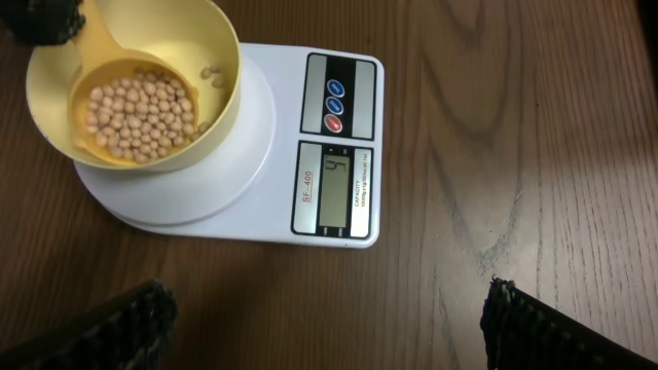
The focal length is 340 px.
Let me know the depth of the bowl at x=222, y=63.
~8.6 inches.
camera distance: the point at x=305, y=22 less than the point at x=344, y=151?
No.
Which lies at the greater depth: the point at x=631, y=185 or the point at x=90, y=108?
The point at x=631, y=185.
